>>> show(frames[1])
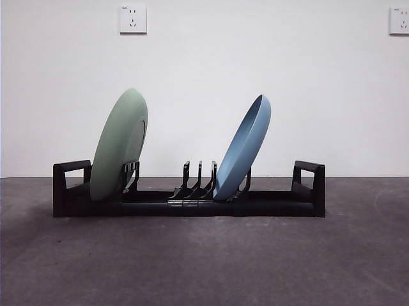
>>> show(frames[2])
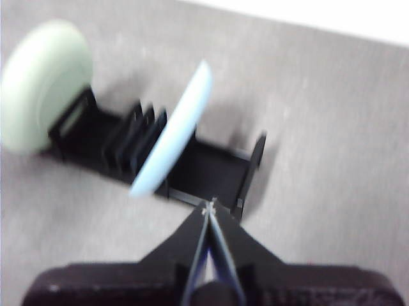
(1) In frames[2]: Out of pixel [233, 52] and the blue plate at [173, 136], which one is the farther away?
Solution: Pixel [233, 52].
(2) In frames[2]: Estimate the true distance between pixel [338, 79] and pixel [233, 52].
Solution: 225 mm.
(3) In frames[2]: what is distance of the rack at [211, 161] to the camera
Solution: 475 mm.
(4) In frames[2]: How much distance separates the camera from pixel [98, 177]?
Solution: 470 mm.
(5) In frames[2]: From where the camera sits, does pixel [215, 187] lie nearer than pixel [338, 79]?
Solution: Yes.
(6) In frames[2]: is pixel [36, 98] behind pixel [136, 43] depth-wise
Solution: No.
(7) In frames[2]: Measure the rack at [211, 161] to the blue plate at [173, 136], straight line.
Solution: 185 mm.
